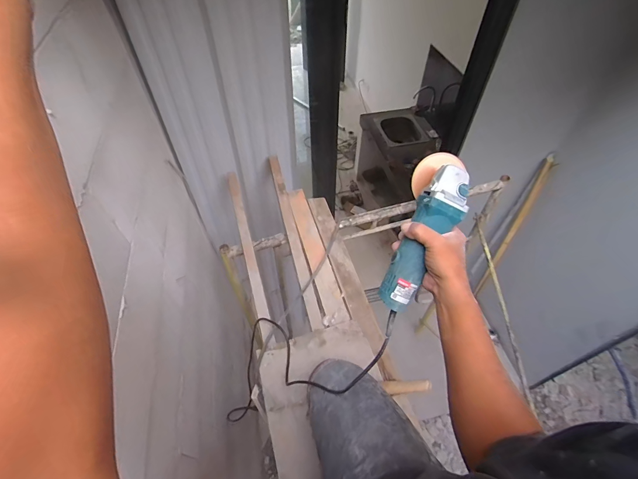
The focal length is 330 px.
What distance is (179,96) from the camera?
118.3cm

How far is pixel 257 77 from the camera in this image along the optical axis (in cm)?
119.8

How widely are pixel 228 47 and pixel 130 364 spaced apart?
100.4cm

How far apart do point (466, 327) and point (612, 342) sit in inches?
92.46

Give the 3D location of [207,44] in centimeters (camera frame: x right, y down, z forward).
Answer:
(-36.9, -64.6, 108.6)

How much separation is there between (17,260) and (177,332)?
1002 millimetres

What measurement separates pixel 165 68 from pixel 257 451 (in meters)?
1.765

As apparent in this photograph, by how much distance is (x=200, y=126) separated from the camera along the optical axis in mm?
1284

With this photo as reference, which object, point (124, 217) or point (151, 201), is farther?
point (151, 201)

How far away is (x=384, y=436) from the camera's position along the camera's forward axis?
0.592 metres

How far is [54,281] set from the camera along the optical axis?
16.5 cm

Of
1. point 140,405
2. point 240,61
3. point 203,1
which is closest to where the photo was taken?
point 140,405

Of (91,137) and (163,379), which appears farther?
(163,379)

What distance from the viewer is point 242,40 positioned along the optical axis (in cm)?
109.6

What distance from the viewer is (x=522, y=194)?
2.139 m

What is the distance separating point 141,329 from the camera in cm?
80.2

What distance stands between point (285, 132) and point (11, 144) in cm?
129.5

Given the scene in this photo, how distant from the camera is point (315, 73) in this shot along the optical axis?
4.507ft

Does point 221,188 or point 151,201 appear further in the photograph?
point 221,188

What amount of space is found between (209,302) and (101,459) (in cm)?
143.7

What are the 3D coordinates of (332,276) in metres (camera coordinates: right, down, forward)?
(0.046, 0.122, 1.096)

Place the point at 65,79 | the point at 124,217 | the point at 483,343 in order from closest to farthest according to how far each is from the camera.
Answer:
the point at 483,343, the point at 65,79, the point at 124,217

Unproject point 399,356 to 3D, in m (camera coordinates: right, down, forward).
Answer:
(0.227, 0.328, 0.920)
